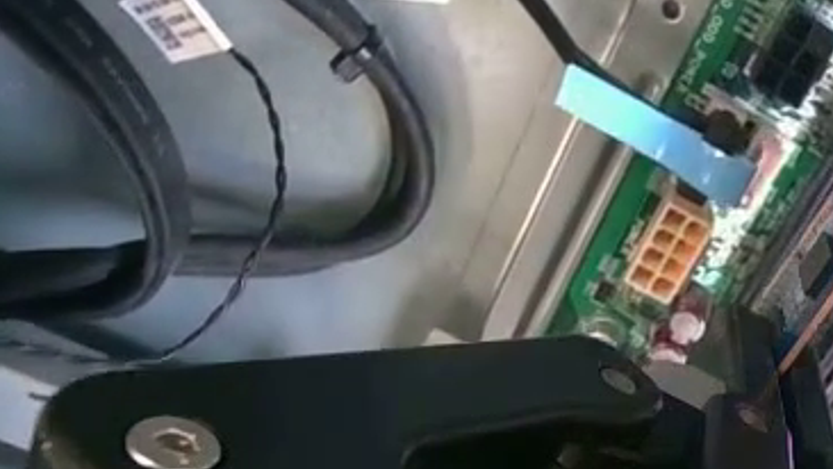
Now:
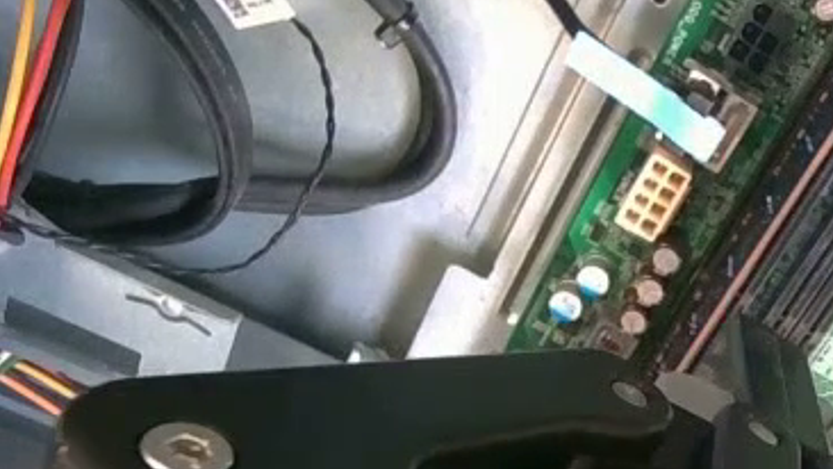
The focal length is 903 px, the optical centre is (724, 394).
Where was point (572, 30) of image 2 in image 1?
[565, 54]
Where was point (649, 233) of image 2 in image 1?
[665, 293]
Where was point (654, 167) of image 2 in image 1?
[668, 216]
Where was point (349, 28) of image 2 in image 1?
[303, 58]
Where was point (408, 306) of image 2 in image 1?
hidden
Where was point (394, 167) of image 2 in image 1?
[363, 219]
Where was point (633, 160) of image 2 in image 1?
[644, 207]
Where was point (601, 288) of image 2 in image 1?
hidden
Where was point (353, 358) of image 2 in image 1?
hidden
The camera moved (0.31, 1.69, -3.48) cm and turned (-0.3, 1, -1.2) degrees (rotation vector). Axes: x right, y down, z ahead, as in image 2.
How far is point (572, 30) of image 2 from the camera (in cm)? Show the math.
In image 1: (565, 54)
Lens distortion: small
Corrected for the turn = (565, 54) rotated by (0.3, -1, 1.2) degrees = (556, 44)
Parallax in x = 556 - 572 = -16 px
Pixels from centre = 556 - 724 = -168 px
Depth = (focal length · move right - pixels from centre · move ahead) / parallax = (903 · 0.31 - (-168) · (-3.48)) / (-16) = (279.93 - 584.64) / (-16) = -304.71 / (-16) = 19.0 cm
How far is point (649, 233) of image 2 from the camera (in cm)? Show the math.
In image 1: (665, 293)
Lens distortion: small
Corrected for the turn = (665, 293) rotated by (0.3, -1, 1.2) degrees = (651, 287)
Parallax in y = 287 - 233 = 54 px
Pixels from centre = 287 - 394 = -107 px
Depth = (focal length · move down - pixels from centre · move ahead) / parallax = (903 · 1.69 - (-107) · (-3.48)) / 54 = (1526.07 - 372.36) / 54 = 1153.71 / 54 = 21.4 cm
